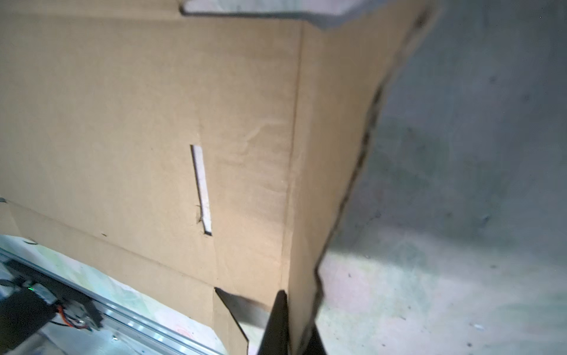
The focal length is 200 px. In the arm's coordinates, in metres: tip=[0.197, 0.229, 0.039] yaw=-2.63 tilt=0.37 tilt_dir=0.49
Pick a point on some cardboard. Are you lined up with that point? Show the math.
Cardboard: at (128, 82)
Spot straight below the gripper: (301, 260)
Offset right in the image ≈ -0.093 m
Offset up in the image ≈ 0.086 m
Image right, in the arm's axes = (cos(yaw), sin(yaw)) = (cos(-2.63), sin(-2.63)) = (-0.872, -0.490)
Image up, in the arm's axes = (-sin(yaw), cos(yaw)) = (0.490, -0.872)
Move = offset right * image right + offset up * image up = -0.093 * (-0.872, -0.490) + 0.086 * (0.490, -0.872) = (0.123, -0.029) m
New position = tip + move = (0.197, 0.229) + (0.123, -0.029) = (0.320, 0.200) m
Length of the move = sqrt(0.123^2 + (-0.029)^2) = 0.126 m
Lined up (within 0.02 m)? 0.126 >= 0.02, so no
